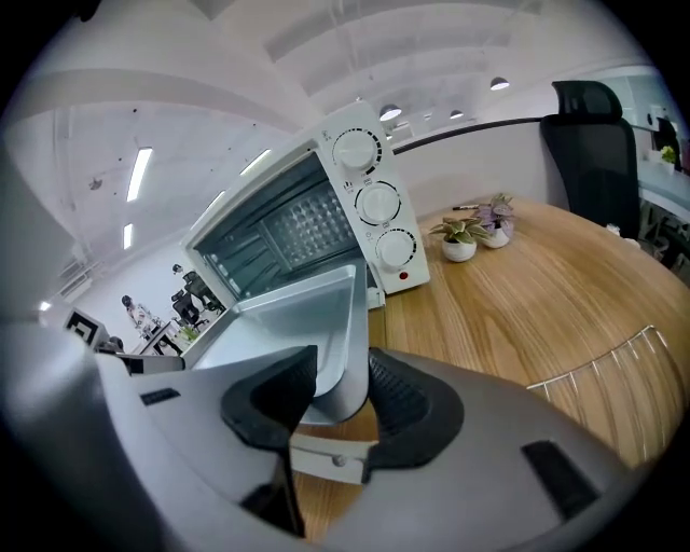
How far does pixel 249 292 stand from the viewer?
1.214 feet

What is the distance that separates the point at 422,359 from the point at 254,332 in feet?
0.688

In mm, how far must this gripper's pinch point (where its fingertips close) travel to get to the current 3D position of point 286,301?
157

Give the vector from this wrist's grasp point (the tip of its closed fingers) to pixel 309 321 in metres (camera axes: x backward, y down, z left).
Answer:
(-0.070, 0.007, 0.032)

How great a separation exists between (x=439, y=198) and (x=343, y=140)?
48.9 cm

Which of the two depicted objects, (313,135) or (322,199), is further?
(322,199)

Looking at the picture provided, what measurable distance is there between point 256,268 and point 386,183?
0.395 meters

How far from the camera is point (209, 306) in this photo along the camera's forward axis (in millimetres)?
2492

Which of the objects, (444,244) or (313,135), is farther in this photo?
(444,244)

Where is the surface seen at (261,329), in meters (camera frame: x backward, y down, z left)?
(-0.201, 0.083, 0.113)

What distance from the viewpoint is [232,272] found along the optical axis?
341 mm

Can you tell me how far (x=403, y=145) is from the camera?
0.444 metres

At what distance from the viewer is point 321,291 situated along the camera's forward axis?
0.722 ft

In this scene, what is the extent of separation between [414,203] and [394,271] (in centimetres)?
41.4

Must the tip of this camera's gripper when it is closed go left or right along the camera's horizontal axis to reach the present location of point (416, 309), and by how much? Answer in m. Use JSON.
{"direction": "right", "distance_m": 0.113}

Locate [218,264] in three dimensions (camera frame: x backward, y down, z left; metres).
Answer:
(-0.312, -0.010, 0.283)

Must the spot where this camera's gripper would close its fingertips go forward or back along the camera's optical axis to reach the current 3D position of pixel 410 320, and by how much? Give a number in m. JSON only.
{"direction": "forward", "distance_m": 0.104}

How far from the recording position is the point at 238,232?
1.286 ft

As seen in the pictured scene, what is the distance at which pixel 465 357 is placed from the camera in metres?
0.134

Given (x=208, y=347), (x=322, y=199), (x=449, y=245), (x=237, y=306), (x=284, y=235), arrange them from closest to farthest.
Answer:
1. (x=208, y=347)
2. (x=449, y=245)
3. (x=237, y=306)
4. (x=322, y=199)
5. (x=284, y=235)

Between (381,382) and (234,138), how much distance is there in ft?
15.552

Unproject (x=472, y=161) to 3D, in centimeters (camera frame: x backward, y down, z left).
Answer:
(-39.9, -36.2, -43.2)

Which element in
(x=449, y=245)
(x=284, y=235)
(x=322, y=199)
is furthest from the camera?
(x=284, y=235)

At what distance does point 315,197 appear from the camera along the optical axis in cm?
42.4

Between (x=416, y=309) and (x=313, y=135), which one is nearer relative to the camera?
(x=313, y=135)

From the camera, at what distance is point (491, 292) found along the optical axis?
0.580ft

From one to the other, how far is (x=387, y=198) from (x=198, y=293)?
361.5cm
